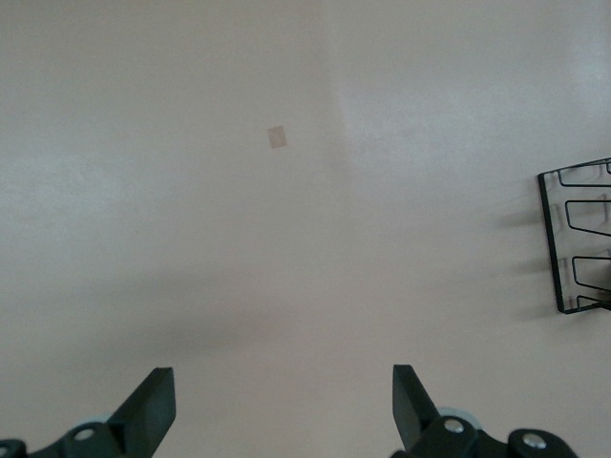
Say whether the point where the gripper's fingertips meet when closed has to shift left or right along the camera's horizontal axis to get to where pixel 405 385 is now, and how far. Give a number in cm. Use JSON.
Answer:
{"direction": "right", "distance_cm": 4.5}

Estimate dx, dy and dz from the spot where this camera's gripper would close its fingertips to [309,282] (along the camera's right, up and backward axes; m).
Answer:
(0.012, -0.014, -0.404)

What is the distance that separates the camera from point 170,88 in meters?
0.54

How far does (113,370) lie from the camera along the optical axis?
0.57m

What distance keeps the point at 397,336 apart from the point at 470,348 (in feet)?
0.39

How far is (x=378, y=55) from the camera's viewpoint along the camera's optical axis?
54.0 cm

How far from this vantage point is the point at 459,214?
56.6 centimetres

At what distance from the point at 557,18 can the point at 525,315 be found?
451 millimetres

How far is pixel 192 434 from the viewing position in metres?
0.58

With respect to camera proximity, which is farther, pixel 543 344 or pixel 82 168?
pixel 543 344

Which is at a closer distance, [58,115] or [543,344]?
[58,115]

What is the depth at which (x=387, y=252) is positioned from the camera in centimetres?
56.8

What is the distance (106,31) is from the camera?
1.720 feet

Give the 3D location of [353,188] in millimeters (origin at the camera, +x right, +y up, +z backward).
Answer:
(68, 67, -557)

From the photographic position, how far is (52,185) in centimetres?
54.2

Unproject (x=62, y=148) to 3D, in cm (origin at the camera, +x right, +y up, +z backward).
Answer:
(-36.1, 12.4, -53.8)

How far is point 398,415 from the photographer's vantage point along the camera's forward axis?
5.45 inches

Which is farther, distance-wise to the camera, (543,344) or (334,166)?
(543,344)

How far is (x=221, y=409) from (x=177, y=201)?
333 millimetres

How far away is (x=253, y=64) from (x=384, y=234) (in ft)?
1.04

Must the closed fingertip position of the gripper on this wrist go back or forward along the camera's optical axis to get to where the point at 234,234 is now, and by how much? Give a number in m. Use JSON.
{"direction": "forward", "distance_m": 0.393}

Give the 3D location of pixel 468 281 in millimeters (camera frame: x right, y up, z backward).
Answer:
(250, -75, -576)

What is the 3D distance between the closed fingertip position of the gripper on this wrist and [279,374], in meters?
0.45

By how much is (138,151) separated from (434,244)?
0.47 m

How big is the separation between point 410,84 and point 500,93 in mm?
139
